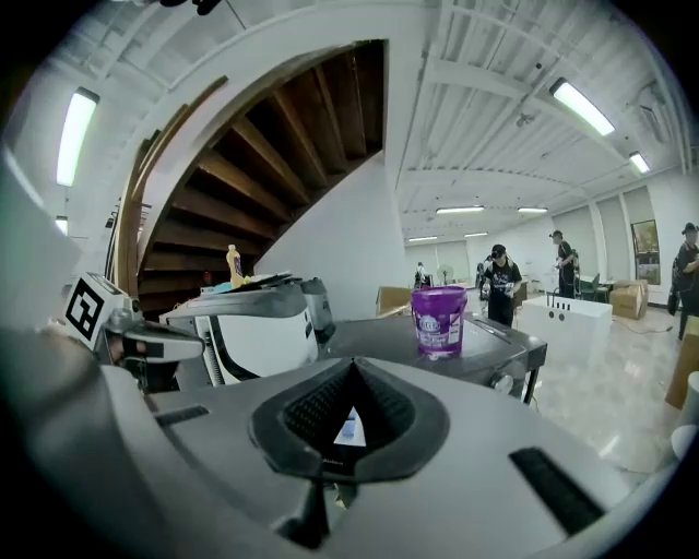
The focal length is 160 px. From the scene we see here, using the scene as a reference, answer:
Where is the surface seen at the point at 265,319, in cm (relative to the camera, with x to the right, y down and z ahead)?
(-31.4, 14.5, 53.7)

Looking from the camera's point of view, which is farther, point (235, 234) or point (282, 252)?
point (282, 252)

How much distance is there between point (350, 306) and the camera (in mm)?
1760

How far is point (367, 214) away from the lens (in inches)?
68.19

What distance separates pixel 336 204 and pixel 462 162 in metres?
2.060

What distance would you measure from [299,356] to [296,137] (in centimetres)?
133.6

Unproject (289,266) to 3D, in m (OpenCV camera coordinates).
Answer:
(-0.710, -0.127, 1.749)

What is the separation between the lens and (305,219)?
5.657 feet

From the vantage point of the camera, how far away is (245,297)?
0.561m

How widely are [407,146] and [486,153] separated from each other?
1393 millimetres

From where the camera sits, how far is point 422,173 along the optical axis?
7.294 feet

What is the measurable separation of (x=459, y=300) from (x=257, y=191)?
4.851 feet

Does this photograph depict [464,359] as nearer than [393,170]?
Yes

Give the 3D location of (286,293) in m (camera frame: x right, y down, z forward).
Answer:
(-0.288, 0.063, 0.673)

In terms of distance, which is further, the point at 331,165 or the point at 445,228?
the point at 445,228

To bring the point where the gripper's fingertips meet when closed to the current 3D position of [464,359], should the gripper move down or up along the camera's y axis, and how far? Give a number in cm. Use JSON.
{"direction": "down", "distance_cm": 15.4}

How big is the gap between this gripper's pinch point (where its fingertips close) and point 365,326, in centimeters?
66.9

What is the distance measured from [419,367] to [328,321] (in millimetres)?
1181

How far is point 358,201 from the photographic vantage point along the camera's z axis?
1717 millimetres

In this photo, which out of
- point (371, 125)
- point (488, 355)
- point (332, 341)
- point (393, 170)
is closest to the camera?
point (488, 355)

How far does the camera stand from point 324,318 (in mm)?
1414

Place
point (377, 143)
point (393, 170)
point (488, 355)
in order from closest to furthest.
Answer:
point (488, 355), point (377, 143), point (393, 170)

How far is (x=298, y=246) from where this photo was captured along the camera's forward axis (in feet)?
5.708

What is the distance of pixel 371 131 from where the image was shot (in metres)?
1.373

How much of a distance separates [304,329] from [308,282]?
0.710 metres

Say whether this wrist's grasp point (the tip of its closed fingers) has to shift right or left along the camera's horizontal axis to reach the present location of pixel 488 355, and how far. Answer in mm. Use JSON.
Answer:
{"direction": "right", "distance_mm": 353}

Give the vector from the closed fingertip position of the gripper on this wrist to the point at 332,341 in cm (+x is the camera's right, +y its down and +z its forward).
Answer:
(-7.7, 18.9, 50.4)
